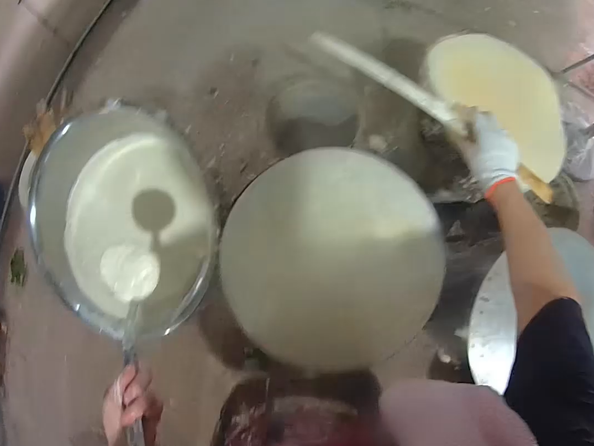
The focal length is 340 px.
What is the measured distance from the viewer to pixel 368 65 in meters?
0.552

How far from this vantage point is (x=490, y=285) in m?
0.549

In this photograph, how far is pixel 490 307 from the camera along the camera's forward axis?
54.1 cm

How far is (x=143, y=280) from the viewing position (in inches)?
17.63

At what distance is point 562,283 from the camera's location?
0.308 metres

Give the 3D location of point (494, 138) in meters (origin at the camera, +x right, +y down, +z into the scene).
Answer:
(0.314, -0.136, 0.466)

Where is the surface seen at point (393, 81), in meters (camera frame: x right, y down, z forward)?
(0.167, -0.251, 0.547)

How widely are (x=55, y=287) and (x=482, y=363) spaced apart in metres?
1.000

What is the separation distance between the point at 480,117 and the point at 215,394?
137.2 cm

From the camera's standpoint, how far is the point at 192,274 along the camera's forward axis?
772 millimetres

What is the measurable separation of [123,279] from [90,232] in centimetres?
41.0

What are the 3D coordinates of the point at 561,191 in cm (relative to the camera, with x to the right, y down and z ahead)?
(87.0, -10.2, 87.2)

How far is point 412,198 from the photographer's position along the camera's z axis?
568 millimetres

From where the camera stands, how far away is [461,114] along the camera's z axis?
532 mm

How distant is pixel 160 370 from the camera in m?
1.253
